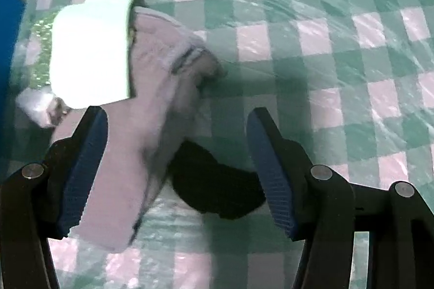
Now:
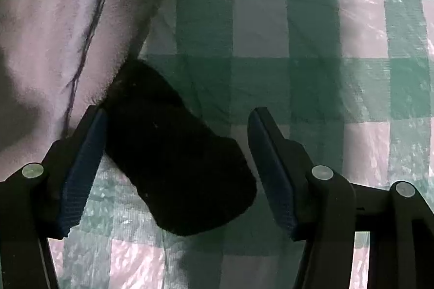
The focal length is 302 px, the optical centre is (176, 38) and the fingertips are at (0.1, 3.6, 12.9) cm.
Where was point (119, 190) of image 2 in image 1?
[180, 220]
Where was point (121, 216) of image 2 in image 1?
[181, 236]
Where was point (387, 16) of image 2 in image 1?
[342, 99]
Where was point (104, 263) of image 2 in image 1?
[169, 271]
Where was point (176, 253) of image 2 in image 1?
[218, 257]
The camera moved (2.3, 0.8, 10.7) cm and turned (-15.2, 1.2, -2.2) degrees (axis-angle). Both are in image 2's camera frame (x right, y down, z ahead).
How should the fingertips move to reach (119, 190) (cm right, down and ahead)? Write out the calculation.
In image 1: (180, 220)
Lens distortion: too large to triangulate
Estimated depth ~ 14.5 cm
Right of the camera ~ -3.0 cm
Down from the camera ~ 8.2 cm
Offset = (right, down, depth) - fingertips = (-3.0, 8.2, 14.5) - (0.1, 3.6, 12.9) = (-3.1, 4.6, 1.6) cm
Would closing now pinch that exact spot? no
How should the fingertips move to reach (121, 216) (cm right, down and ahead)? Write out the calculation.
In image 1: (181, 236)
Lens distortion: too large to triangulate
Estimated depth ~ 14.0 cm
Right of the camera ~ -2.9 cm
Down from the camera ~ 9.6 cm
Offset = (right, down, depth) - fingertips = (-2.9, 9.6, 14.0) - (0.1, 3.6, 12.9) = (-3.0, 6.0, 1.1) cm
Would closing now pinch that exact spot? no
